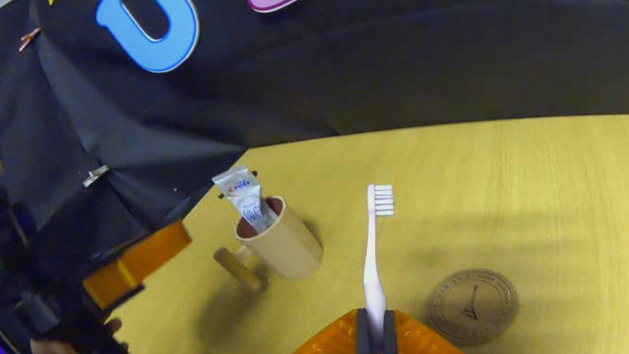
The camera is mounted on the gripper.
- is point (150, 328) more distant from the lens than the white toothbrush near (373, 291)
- Yes.
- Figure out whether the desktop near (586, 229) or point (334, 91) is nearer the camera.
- The desktop near (586, 229).
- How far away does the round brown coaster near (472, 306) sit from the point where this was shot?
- About 231 mm.
